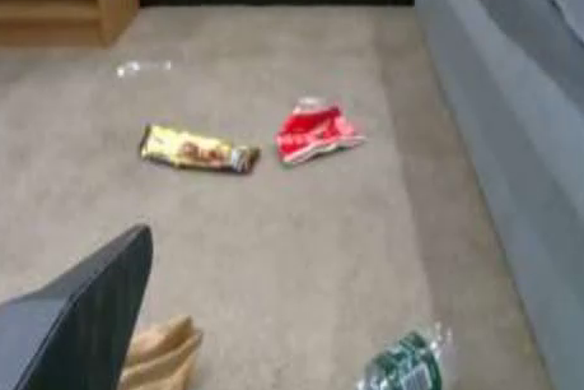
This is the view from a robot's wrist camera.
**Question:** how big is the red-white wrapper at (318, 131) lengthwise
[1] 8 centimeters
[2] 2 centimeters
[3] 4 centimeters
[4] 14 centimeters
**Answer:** [4] 14 centimeters

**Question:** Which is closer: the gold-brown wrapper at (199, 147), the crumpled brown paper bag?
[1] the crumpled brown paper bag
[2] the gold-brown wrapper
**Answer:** [1] the crumpled brown paper bag

